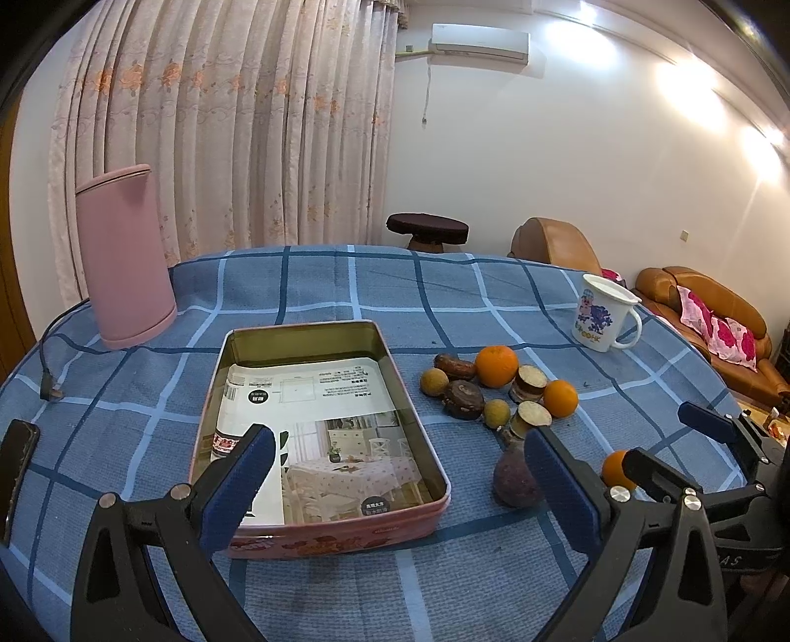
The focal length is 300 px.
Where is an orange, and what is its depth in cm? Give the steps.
Location: (497, 362)
Edges: (493, 346), (501, 386)
Size in pixels = √((501 − 493)² + (386 − 346)²) = 41 px
True size ≈ 4.0 cm
Depth = focal length × true size / size in pixels = 300 × 4.0 / 41 = 29.3 cm
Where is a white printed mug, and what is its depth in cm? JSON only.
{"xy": [605, 301], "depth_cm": 35.4}
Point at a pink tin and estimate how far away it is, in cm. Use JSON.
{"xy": [338, 340], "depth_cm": 30.5}
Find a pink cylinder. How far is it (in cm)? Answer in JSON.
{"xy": [143, 300], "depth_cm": 28.4}
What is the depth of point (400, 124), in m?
2.118
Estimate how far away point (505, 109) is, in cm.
181.7
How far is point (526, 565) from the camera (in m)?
0.143
